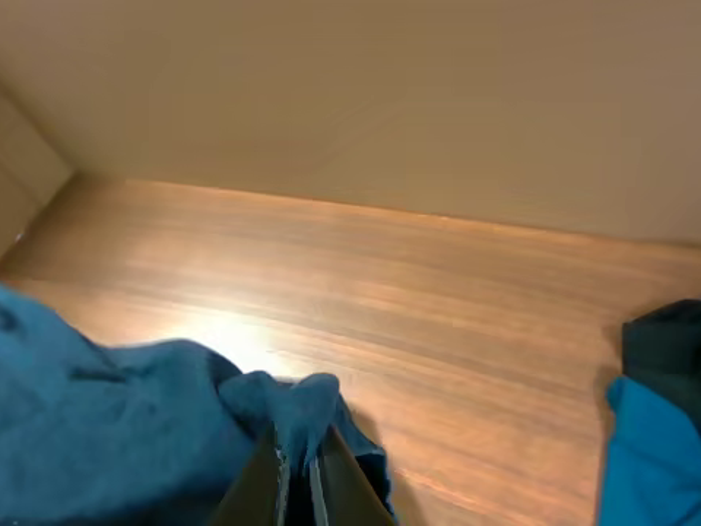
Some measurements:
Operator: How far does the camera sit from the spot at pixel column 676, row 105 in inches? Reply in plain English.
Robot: It's roughly 18.5 inches from the lens.
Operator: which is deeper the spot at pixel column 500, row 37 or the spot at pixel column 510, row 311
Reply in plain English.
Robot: The spot at pixel column 510, row 311, I'd say.
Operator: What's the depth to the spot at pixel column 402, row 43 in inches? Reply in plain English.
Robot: Close to 19.8 inches.
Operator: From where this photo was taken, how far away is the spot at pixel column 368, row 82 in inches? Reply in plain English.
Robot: Roughly 22.1 inches.
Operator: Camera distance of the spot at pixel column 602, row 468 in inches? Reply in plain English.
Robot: I'd estimate 19.9 inches.
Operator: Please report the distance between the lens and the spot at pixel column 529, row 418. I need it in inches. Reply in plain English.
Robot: Maybe 21.5 inches.
